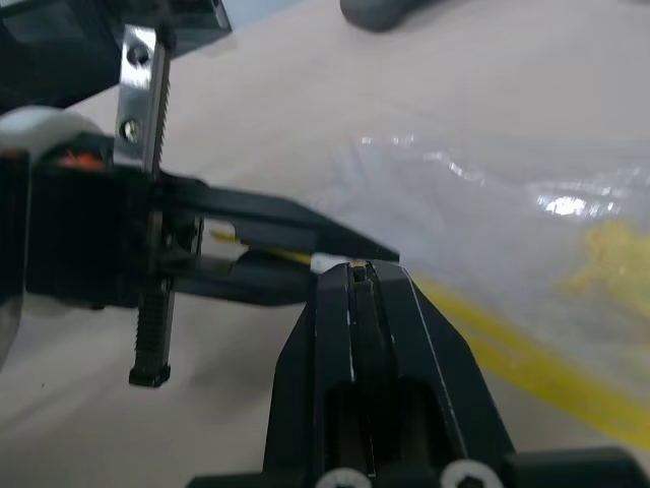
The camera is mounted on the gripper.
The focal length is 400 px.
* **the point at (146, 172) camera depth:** 11.4 centimetres
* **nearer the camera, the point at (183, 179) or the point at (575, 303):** the point at (183, 179)
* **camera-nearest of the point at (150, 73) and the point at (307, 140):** the point at (150, 73)
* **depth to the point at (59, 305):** 14.0 centimetres
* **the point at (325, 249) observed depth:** 12.7 centimetres
